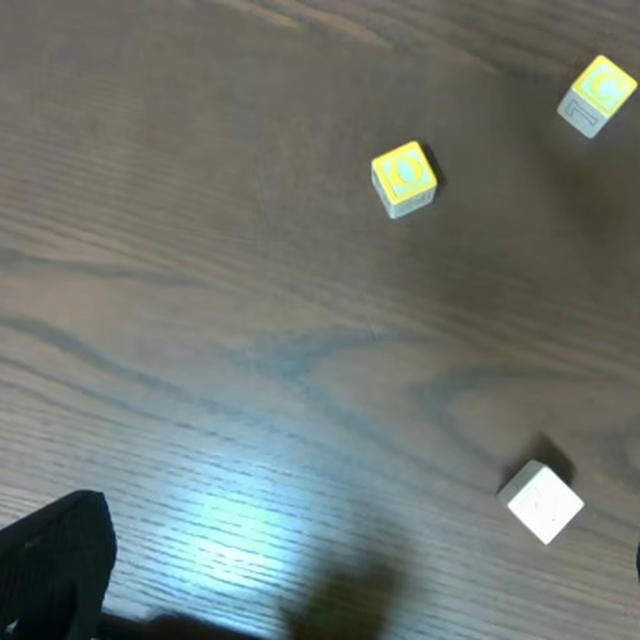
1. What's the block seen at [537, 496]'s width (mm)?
Roughly 36 millimeters.
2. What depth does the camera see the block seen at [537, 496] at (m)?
0.31 meters.
